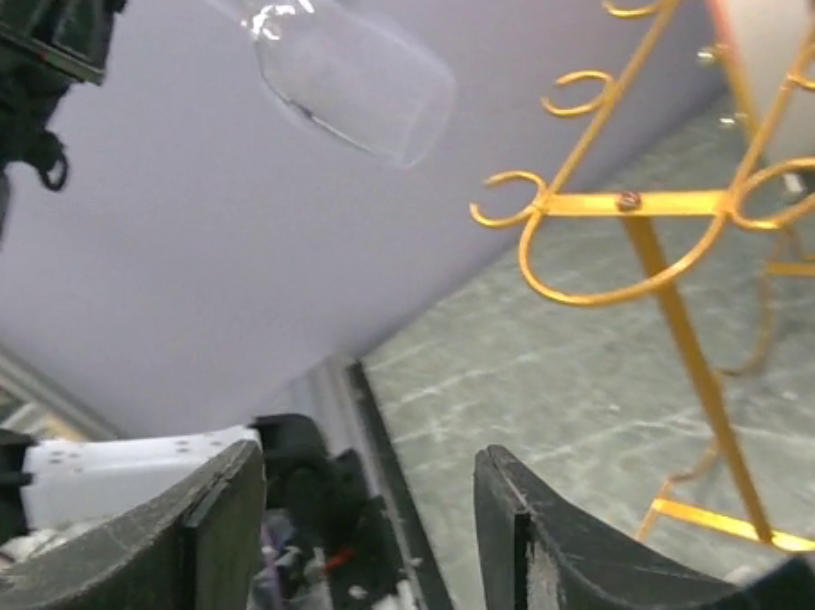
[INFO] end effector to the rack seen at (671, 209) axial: 129 millimetres
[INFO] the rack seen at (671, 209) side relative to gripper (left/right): right
